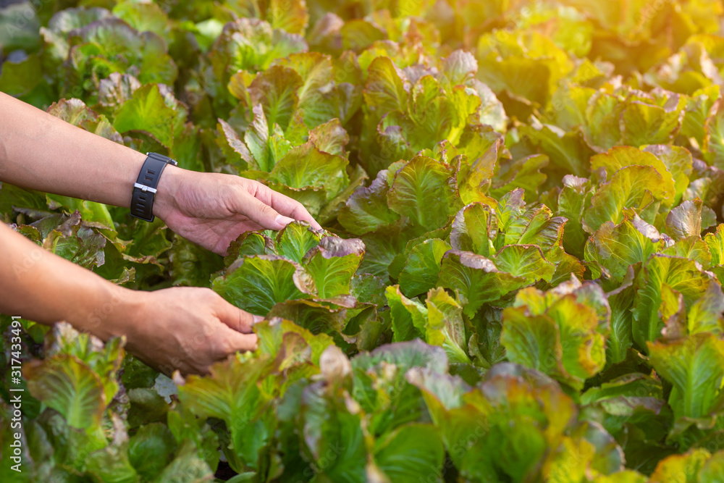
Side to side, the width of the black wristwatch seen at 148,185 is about 2.0cm.
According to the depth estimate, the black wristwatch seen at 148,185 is 90.2cm from the camera.
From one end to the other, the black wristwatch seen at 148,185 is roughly 6.6cm.
